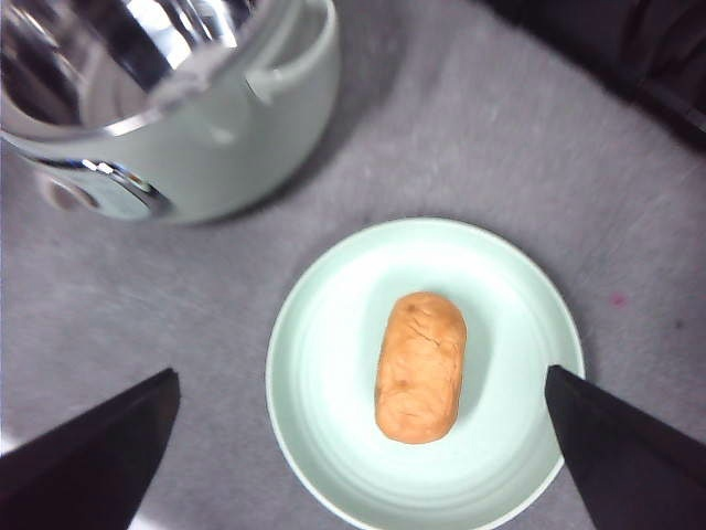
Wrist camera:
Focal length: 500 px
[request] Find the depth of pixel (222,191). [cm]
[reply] 35.0 cm
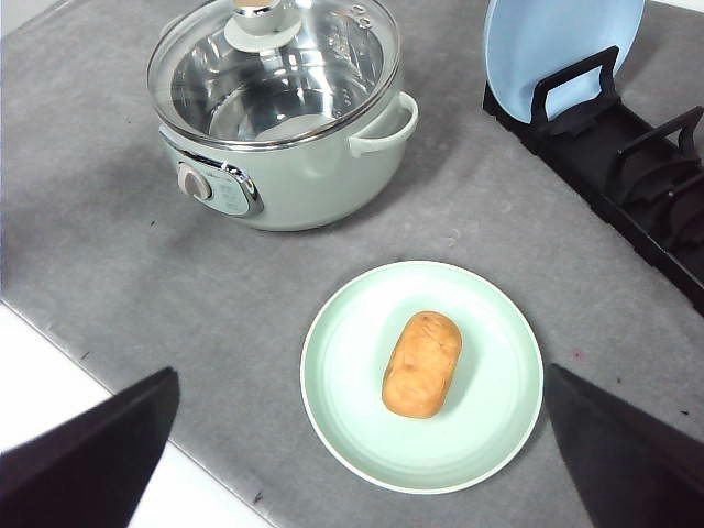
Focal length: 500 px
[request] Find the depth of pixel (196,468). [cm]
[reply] 41.3 cm
